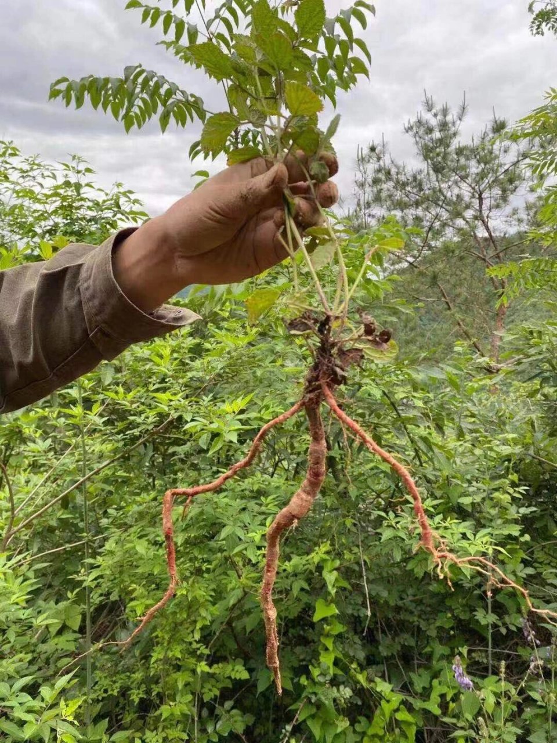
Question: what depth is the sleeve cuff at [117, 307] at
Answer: 19.5 inches.

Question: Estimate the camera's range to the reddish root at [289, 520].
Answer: 18.0 inches.

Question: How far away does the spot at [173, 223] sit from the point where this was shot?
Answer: 19.2 inches.

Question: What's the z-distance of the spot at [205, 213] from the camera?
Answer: 18.8 inches.

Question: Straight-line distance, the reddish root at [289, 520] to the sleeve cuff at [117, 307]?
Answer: 8.5 inches.

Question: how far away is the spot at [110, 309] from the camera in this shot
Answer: 19.5 inches.

